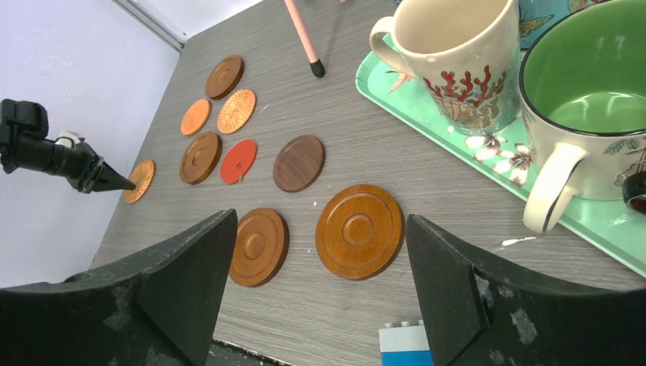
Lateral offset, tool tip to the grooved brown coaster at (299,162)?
Left by 0.034 m.
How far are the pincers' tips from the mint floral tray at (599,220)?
0.248 m.
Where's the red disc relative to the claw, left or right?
Left.
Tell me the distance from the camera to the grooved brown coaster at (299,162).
0.473 m.
